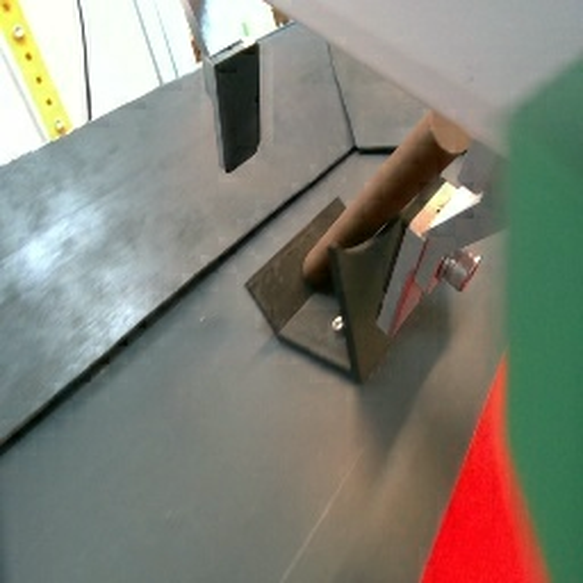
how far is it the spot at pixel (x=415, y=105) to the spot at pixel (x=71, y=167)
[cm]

42.1 centimeters

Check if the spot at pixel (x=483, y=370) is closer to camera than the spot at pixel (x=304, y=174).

yes

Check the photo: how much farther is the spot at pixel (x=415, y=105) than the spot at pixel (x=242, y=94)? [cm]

33.6 centimeters

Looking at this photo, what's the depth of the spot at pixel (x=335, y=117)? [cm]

54.6 centimeters

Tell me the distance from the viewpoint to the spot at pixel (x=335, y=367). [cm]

24.2 centimeters

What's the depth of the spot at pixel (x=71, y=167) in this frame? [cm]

39.2 centimeters

